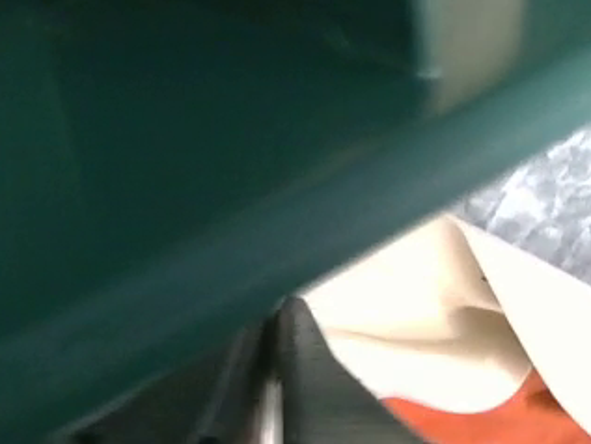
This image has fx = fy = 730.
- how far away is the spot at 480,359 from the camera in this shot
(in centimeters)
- 19.6 cm
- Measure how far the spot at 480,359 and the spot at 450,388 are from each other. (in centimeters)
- 1.2 cm
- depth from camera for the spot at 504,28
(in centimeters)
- 5.5 cm
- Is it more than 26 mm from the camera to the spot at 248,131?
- yes
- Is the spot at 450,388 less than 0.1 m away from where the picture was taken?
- no
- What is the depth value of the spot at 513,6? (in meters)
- 0.059 m
